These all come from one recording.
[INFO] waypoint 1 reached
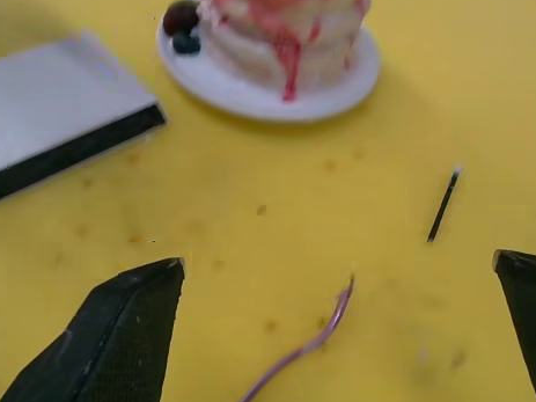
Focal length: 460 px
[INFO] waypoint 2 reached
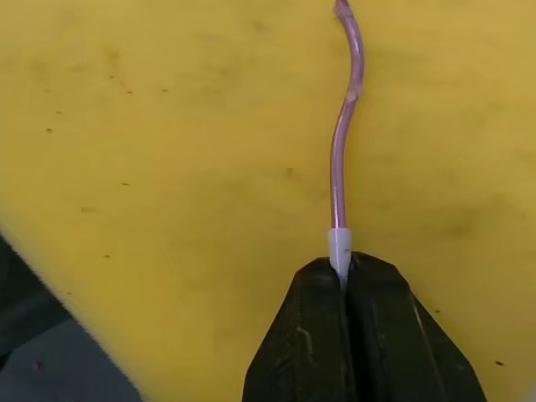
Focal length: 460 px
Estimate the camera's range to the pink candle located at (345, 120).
Approx. 10.7 cm.
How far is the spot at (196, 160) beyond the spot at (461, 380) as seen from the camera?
Approx. 4.9 cm.
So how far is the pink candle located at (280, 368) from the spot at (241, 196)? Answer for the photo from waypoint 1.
Approx. 7.8 cm.
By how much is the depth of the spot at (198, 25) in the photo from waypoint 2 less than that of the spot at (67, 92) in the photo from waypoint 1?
10.3 cm.
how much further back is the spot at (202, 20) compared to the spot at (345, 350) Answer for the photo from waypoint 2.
Approx. 5.4 cm.
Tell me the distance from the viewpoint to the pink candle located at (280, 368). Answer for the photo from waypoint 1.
Approx. 15.8 cm.
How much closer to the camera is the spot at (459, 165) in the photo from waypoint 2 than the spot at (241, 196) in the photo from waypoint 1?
9.9 cm.
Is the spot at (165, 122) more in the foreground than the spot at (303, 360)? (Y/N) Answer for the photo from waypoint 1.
N.
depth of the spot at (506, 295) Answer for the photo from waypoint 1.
Approx. 9.5 cm.
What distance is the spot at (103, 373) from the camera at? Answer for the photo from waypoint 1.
Approx. 6.3 cm.
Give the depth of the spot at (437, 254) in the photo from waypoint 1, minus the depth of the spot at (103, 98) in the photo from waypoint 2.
7.9 cm.
